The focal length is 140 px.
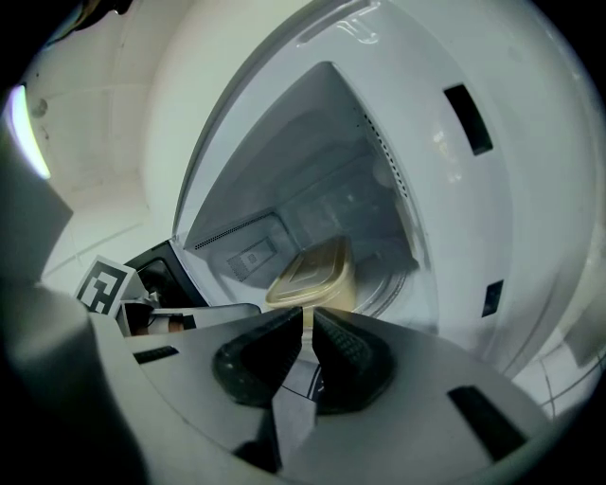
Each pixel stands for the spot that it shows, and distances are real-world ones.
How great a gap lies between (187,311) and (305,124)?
164mm

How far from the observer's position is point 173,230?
0.176m

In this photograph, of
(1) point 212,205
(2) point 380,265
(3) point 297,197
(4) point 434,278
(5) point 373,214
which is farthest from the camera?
(3) point 297,197

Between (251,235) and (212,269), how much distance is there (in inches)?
4.93

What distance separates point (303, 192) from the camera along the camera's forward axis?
1.155ft

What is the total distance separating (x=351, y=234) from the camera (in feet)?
1.085

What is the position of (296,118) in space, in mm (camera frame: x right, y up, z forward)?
(-5, 67, 66)

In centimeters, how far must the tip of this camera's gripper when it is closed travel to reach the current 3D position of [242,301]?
20.4

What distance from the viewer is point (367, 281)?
0.183 m

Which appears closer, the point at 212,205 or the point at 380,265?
the point at 212,205

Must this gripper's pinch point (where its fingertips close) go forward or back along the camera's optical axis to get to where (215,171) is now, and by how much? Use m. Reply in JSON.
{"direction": "back", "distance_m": 0.024}

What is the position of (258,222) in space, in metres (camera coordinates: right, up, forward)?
(-0.116, 0.042, 0.341)

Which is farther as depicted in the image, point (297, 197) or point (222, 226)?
point (297, 197)

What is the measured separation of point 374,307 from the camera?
0.135m

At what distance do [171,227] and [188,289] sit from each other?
10.3 centimetres

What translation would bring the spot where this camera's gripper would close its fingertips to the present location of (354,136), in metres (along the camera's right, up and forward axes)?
(0.062, 0.167, 0.028)

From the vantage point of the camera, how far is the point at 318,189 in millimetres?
331

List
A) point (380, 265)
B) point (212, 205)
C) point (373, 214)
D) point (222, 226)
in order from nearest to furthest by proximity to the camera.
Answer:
point (212, 205)
point (380, 265)
point (222, 226)
point (373, 214)

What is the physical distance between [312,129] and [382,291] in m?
0.174

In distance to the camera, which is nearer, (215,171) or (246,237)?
(215,171)

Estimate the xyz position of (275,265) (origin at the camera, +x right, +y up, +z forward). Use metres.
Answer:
(-0.078, -0.068, 0.361)

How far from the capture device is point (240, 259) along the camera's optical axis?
30.3 centimetres

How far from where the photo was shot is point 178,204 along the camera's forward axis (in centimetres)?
12.7

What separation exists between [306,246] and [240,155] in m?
0.353

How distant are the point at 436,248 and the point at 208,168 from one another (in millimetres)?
138

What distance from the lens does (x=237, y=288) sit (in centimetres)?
26.8

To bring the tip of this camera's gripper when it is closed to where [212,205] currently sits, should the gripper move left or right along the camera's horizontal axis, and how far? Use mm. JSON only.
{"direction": "left", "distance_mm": 83}
